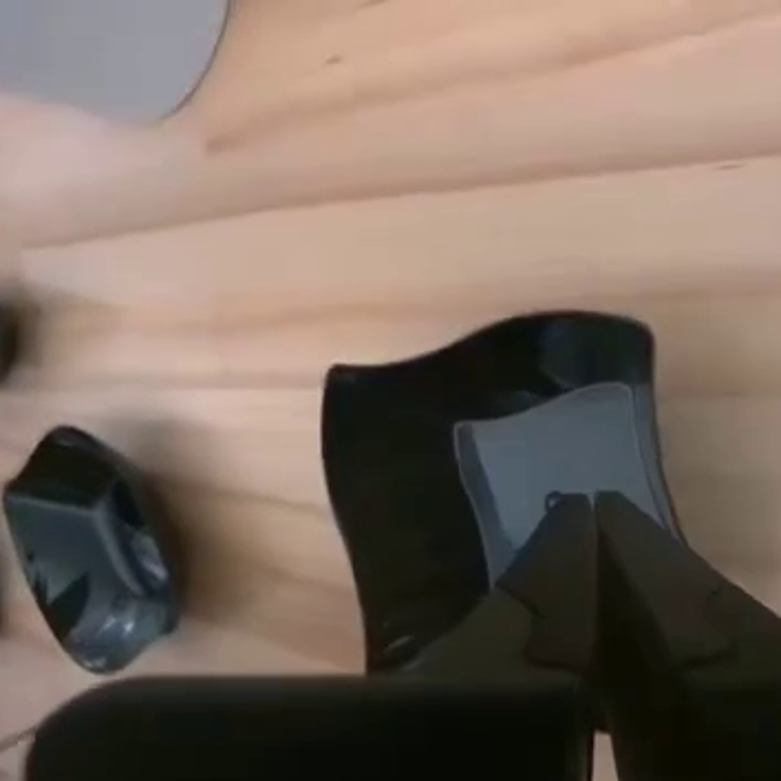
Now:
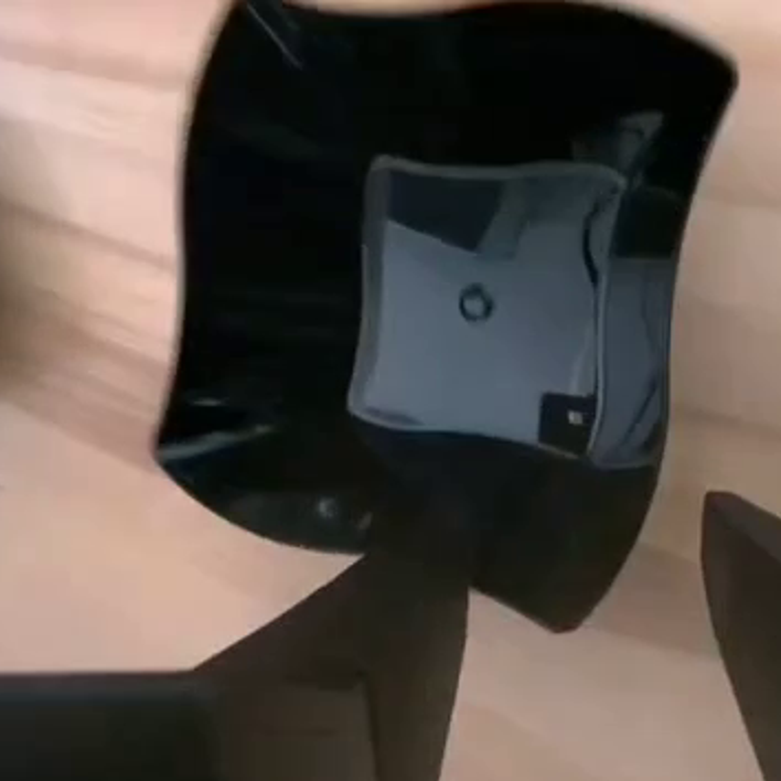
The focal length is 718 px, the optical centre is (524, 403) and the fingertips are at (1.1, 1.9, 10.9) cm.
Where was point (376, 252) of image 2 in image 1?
[475, 486]
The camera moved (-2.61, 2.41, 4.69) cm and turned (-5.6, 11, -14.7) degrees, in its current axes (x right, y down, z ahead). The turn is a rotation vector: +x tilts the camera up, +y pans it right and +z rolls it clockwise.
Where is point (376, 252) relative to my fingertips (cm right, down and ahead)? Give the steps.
Same point in image 1: (475, 486)
Lens distortion: small
With the camera's turn undone = (475, 486) rotated by (5.6, -11, 14.7) degrees = (324, 384)
Disparity in y = 384 - 252 = 132 px
Pixels from centre = 384 - 403 = -19 px
Depth = (focal length · move down - pixels from centre · move ahead) / disparity = (718 · 2.41 - (-19) · 4.69) / 132 = (1730.38 - (-89.11)) / 132 = 1819.49 / 132 = 13.8 cm
Right of the camera = (x - centre x) · depth / focal length = (376 - 524) · 13.8 / 718 = -2.8 cm
Down from the camera = (y - centre y) · depth / focal length = (252 - 403) · 13.8 / 718 = -2.9 cm
Offset = (right, down, depth) - fingertips = (-2.8, -2.9, 13.8) - (1.1, 1.9, 10.9) = (-3.9, -4.8, 2.9) cm
Between the fingers? no
